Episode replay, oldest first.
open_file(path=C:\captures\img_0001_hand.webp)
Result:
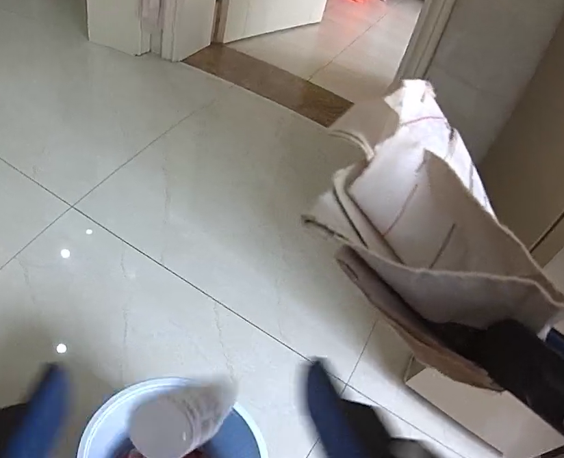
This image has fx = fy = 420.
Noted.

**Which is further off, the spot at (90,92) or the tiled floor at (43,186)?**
the spot at (90,92)

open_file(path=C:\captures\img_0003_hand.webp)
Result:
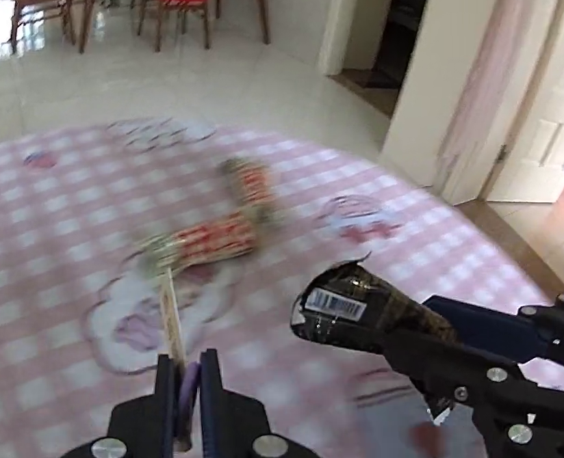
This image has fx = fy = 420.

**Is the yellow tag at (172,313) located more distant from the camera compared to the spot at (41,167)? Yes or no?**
no

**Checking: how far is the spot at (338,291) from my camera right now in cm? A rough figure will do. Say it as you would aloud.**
fifteen centimetres

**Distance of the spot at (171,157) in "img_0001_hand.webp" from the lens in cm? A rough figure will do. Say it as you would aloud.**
one hundred fifteen centimetres

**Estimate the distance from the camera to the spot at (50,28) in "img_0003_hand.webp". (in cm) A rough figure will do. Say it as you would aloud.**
two hundred sixty-six centimetres

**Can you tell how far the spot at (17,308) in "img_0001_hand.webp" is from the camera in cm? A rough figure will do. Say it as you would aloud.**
seventy-four centimetres

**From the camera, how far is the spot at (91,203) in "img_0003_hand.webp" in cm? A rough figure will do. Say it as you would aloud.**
twenty-three centimetres

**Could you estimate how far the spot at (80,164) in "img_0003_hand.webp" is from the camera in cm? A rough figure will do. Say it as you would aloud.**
twenty-six centimetres

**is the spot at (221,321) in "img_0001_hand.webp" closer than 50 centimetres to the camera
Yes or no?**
no

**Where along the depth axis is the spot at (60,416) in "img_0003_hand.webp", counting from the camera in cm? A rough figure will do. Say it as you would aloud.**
fourteen centimetres

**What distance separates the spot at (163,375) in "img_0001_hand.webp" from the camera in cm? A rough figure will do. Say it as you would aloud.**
seventy-six centimetres

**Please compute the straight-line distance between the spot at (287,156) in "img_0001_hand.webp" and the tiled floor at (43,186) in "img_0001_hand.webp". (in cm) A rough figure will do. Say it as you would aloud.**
seventy-one centimetres

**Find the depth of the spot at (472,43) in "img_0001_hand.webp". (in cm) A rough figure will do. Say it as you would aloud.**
one hundred four centimetres

